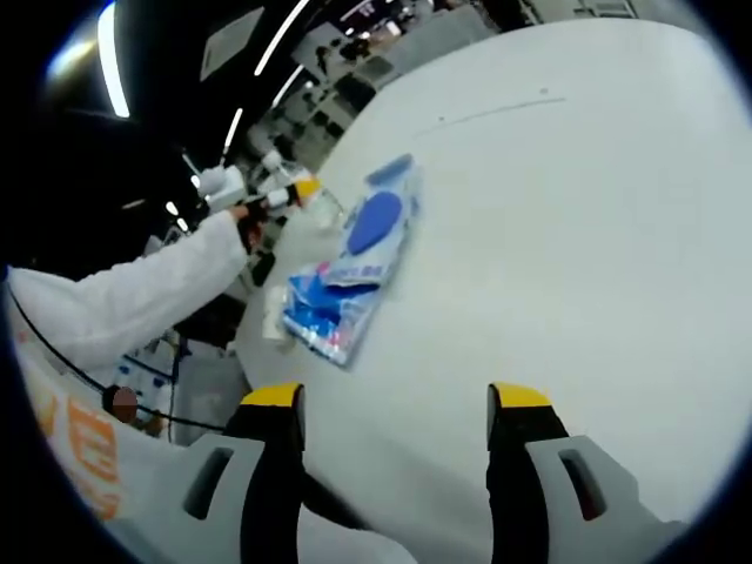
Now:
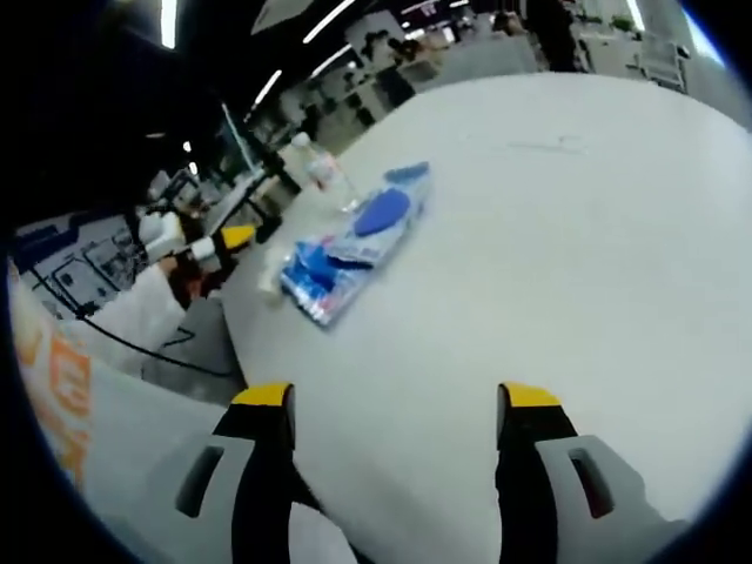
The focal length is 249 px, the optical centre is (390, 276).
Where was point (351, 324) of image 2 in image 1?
[371, 357]
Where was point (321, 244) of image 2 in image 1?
[317, 274]
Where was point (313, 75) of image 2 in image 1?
[274, 105]
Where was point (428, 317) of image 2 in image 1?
[457, 331]
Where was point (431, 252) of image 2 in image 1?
[440, 251]
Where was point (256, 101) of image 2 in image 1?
[226, 145]
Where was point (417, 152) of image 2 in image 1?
[395, 146]
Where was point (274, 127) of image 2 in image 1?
[250, 165]
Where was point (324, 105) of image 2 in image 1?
[293, 130]
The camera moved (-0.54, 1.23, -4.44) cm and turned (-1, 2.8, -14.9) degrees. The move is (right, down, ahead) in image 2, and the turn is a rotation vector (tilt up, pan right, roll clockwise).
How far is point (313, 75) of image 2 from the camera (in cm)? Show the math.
In image 1: (274, 105)
Lens distortion: too large to triangulate
Estimated depth ≈ 327.4 cm
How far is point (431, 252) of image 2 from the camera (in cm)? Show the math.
In image 1: (440, 251)
Lens distortion: small
Corrected for the turn = (440, 251) rotated by (1, -2.8, 14.9) degrees = (433, 259)
Parallax in y = 259 - 252 = 7 px, too small to triangulate
Estimated depth ≈ 29.7 cm
